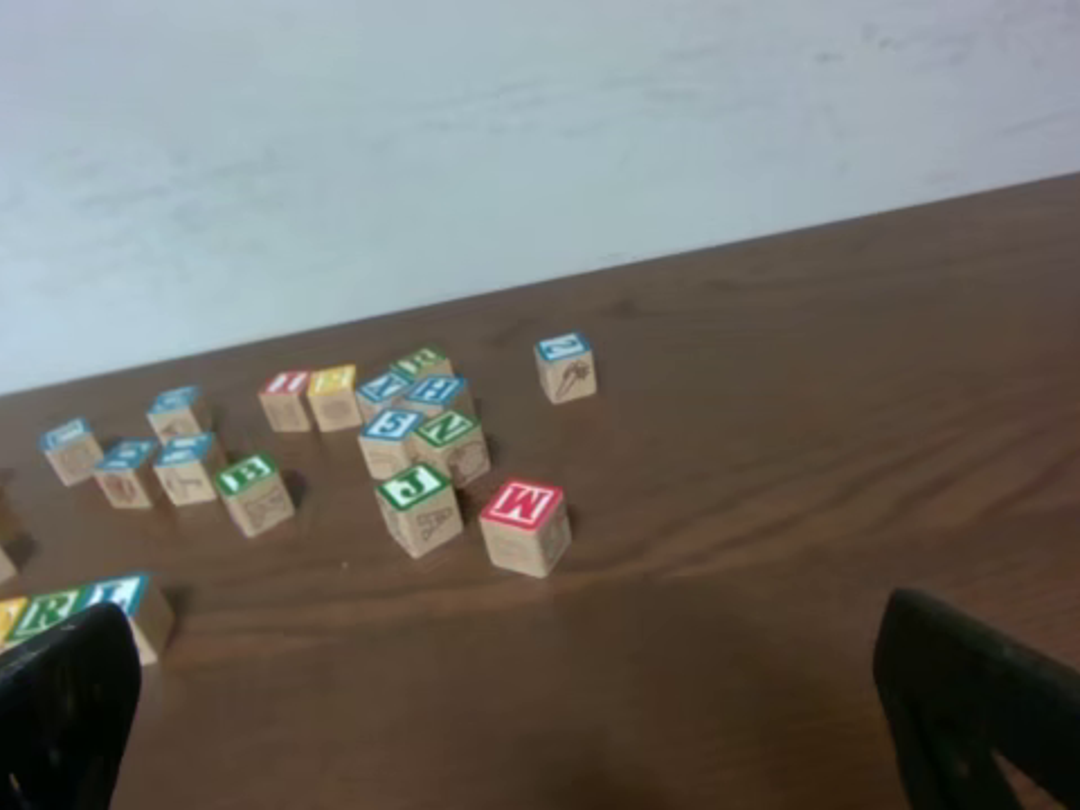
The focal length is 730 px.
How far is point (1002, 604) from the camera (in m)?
0.278
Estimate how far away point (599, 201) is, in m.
0.598
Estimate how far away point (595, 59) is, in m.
0.545
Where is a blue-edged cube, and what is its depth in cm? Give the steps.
Location: (192, 457)
Opposite edges: (185, 436), (195, 503)
Size in the image = sqrt((195 - 185)**2 + (503 - 436)**2) = 68 px
Physical size ~ 4.1 cm
Distance = focal length * physical size / size in the image = 730 * 4.1 / 68 = 44.0 cm
